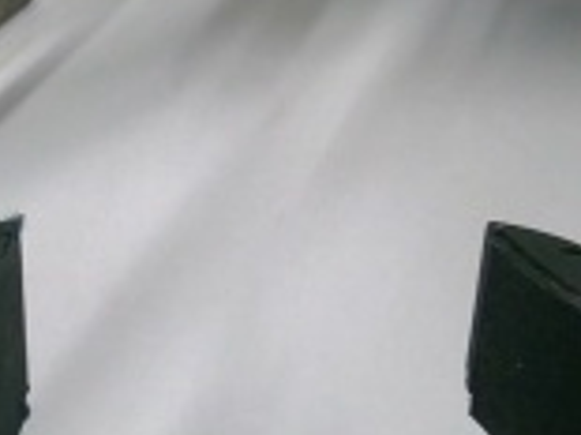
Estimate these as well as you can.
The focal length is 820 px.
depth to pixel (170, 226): 0.250 m
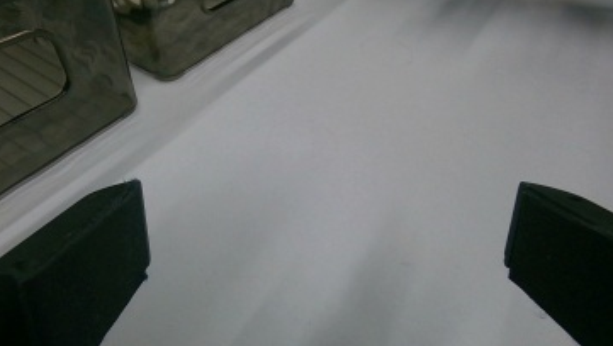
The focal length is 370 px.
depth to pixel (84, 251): 0.065 m
